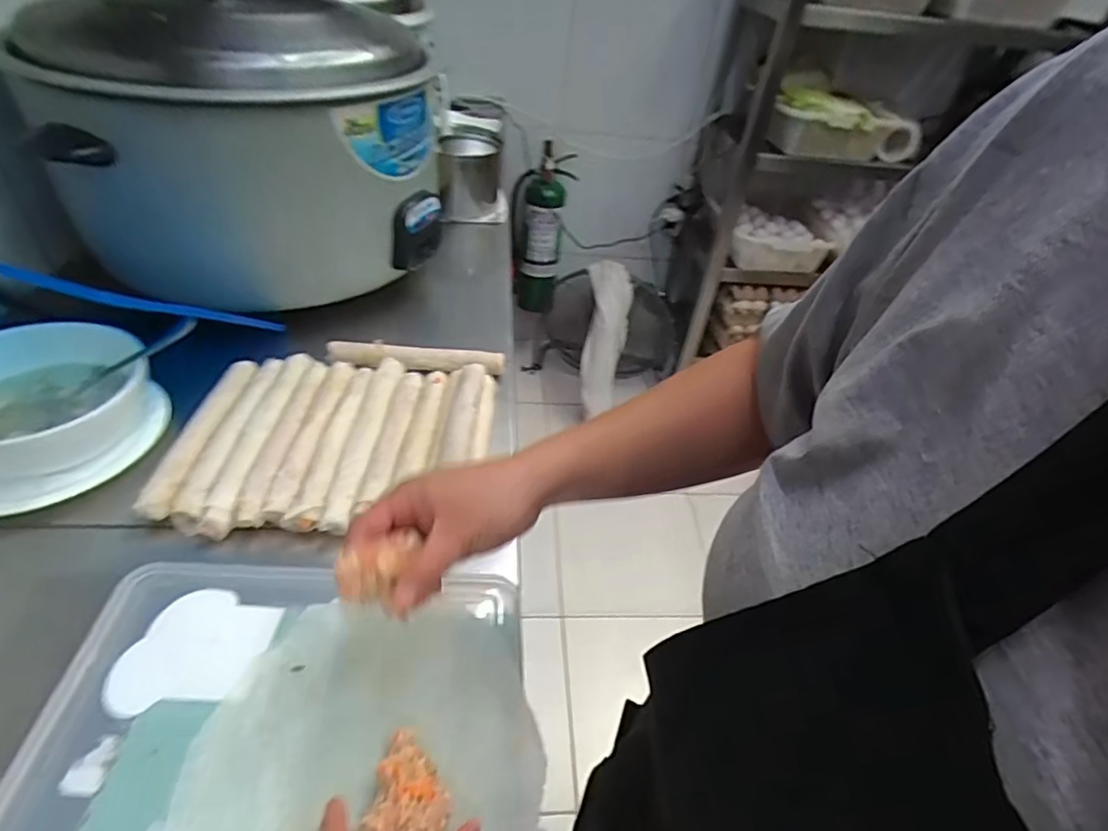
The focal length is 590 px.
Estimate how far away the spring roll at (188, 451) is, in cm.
56.1
